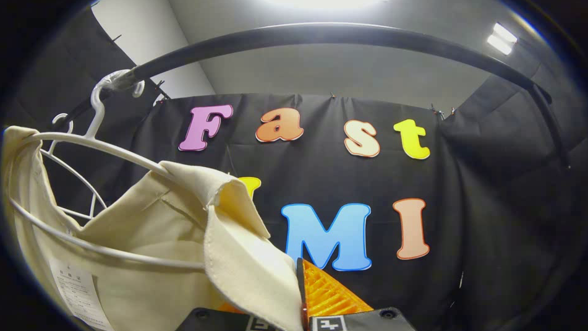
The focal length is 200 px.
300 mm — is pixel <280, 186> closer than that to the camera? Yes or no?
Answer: no
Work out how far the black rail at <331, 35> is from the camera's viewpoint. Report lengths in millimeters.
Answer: 102 mm
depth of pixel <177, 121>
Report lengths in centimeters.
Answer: 98.4 cm
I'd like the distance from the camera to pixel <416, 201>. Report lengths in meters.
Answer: 0.719 m
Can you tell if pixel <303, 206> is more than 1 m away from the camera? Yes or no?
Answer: no
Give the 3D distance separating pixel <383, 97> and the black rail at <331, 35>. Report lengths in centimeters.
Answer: 282.1 cm
